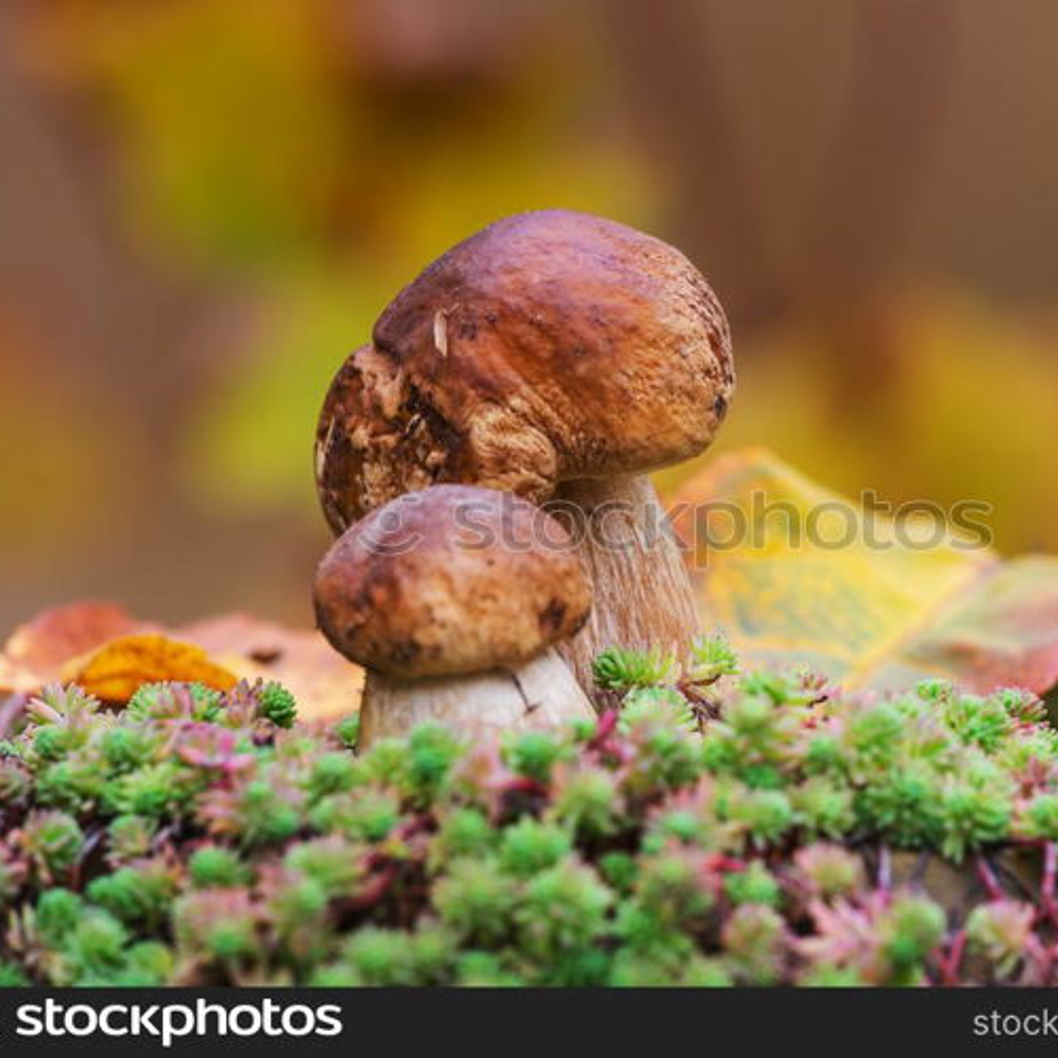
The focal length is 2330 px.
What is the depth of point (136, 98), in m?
0.673
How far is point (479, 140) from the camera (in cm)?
68.2
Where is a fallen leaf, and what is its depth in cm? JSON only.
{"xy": [891, 585], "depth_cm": 53.7}
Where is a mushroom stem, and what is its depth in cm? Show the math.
Location: (475, 701)
Edges: (362, 709), (582, 690)
Apparent size = √((582 - 362)² + (709 - 690)²) = 221 px
Real size ≈ 3.6 cm
Distance from the camera = focal length × real size / apparent size = 2330 × 3.6 / 221 = 38.0 cm
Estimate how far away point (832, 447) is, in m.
0.674
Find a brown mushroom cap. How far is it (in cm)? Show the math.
Location: (530, 367)
Edges: (318, 439), (720, 307)
Apparent size = √((720 - 318)² + (439 - 307)²) = 423 px
Real size ≈ 7.4 cm
Distance from the camera = focal length × real size / apparent size = 2330 × 7.4 / 423 = 40.8 cm
